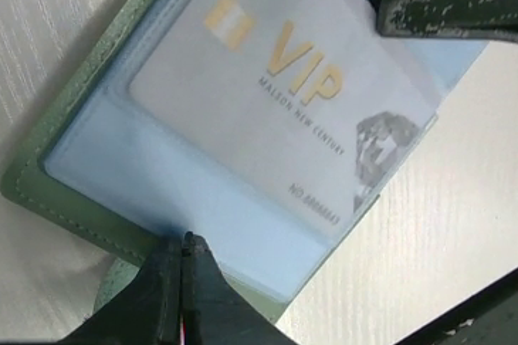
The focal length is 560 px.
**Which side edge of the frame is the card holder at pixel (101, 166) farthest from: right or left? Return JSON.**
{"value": "right"}

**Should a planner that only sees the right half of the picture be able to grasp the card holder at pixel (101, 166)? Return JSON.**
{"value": "no"}

